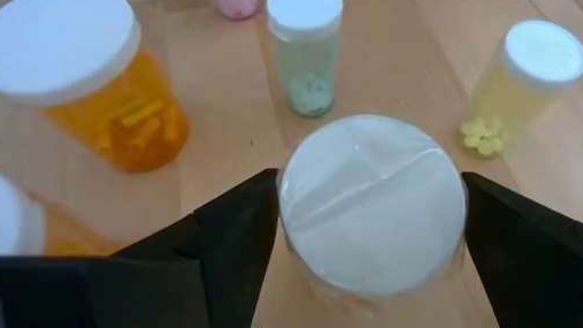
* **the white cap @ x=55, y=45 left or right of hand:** Left.
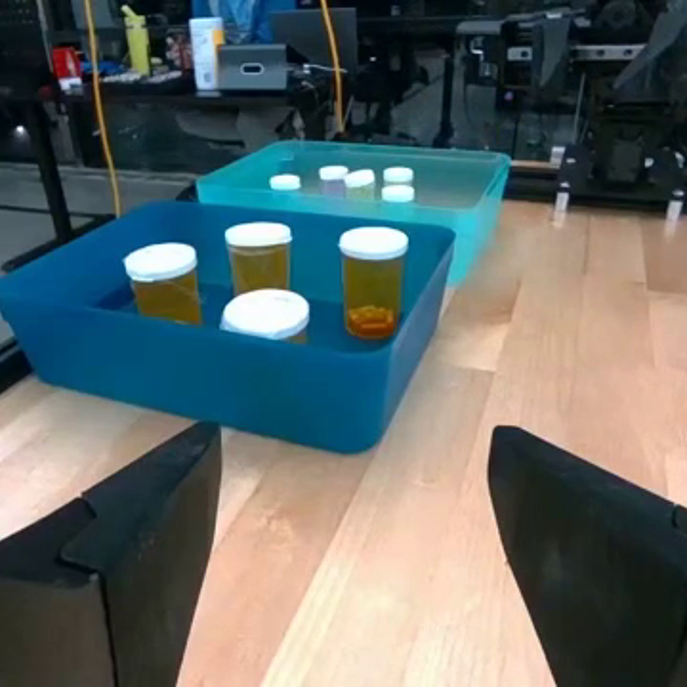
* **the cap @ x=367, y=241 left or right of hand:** Right.
